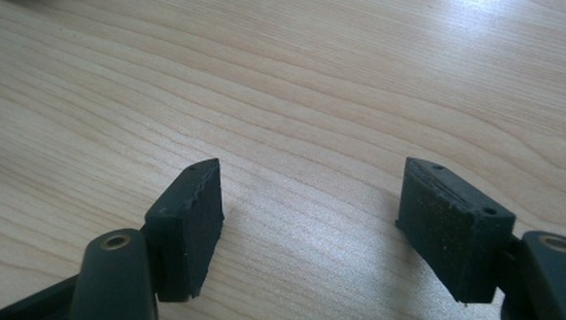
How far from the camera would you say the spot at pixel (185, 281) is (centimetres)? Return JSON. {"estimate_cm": 6.7}
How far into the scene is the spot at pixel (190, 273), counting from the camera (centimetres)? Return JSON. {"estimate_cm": 6.8}
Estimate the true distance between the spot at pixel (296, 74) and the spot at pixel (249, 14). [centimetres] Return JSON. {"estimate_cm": 5.4}
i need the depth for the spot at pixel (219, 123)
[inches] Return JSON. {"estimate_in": 5.2}
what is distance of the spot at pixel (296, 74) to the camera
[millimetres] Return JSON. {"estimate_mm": 144}
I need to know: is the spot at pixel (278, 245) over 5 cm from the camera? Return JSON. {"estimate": true}
